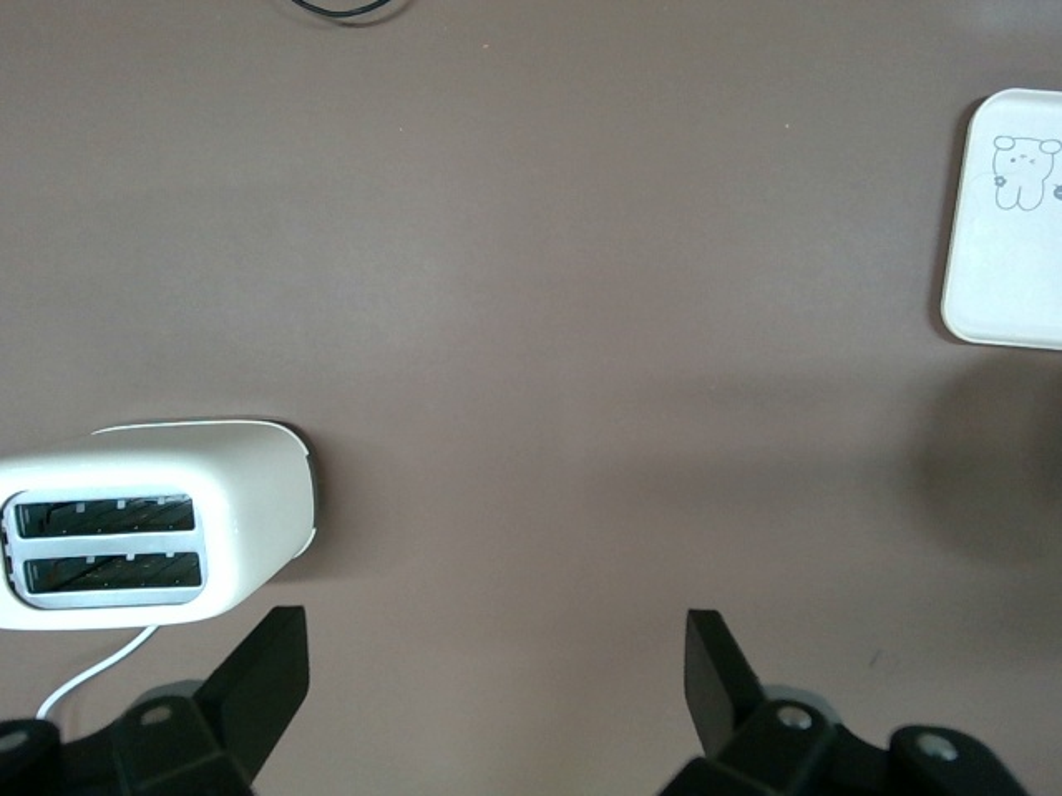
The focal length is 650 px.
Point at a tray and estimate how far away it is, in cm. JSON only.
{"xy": [1006, 224], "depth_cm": 57.7}
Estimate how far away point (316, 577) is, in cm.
61.8
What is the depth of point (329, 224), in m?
0.58
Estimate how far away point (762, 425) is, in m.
0.60
